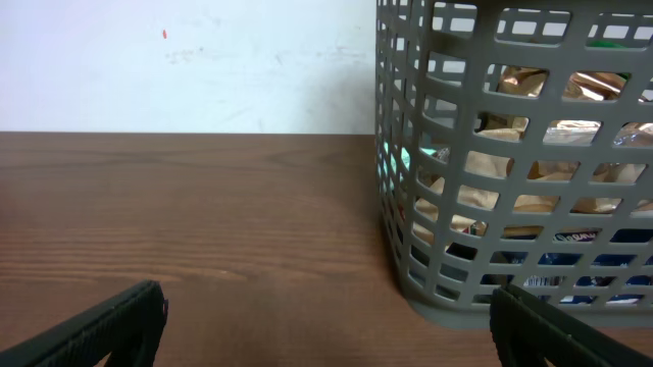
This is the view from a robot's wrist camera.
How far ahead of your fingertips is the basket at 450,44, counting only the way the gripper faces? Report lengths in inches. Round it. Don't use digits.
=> Four inches
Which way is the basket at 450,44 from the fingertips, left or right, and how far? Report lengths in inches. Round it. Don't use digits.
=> Right two inches
